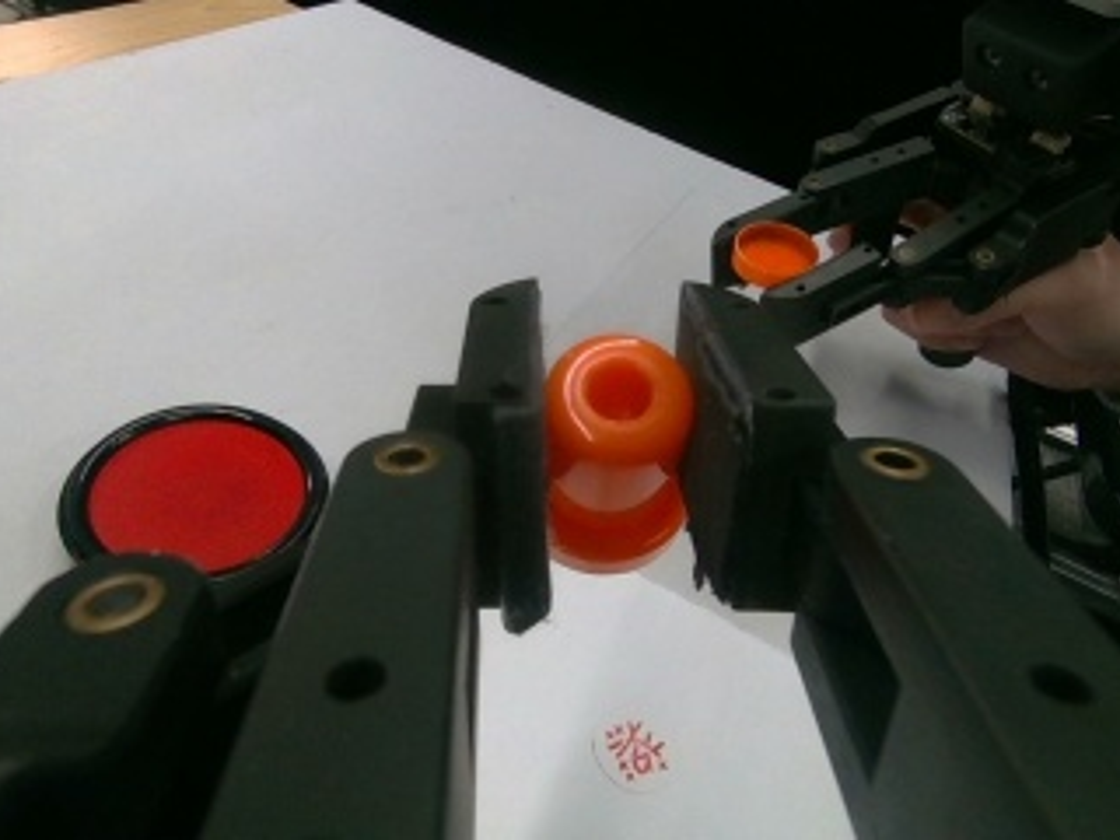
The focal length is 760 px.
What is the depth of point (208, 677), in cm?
5.8
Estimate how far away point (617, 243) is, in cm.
39.2
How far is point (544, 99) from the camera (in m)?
0.507
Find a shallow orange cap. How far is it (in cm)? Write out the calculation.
Pixel: (775, 253)
Opposite edges: (733, 253), (817, 253)
Apparent size = 817 − 733 = 84 px
True size ≈ 2.8 cm
Distance from the camera = focal length × true size ÷ apparent size = 760 × 2.8 ÷ 84 = 25.3 cm
